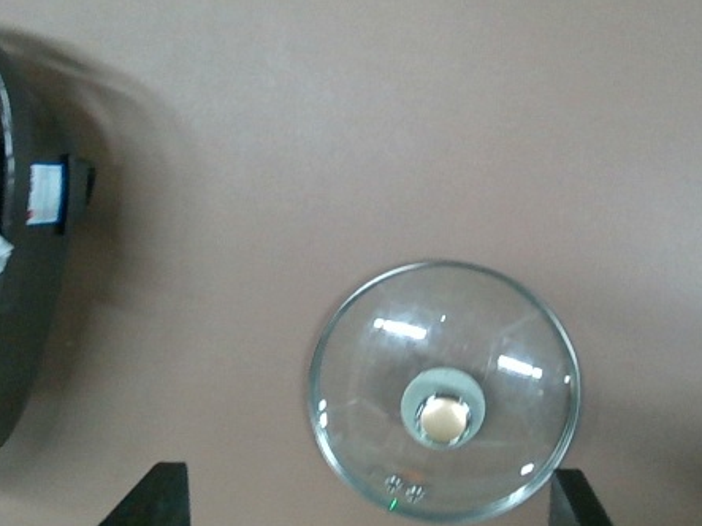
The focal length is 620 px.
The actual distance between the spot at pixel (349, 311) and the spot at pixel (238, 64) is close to 9.1in.
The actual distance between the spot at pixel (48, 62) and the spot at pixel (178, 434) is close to 13.7in.
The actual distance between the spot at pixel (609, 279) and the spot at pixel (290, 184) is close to 11.3in.
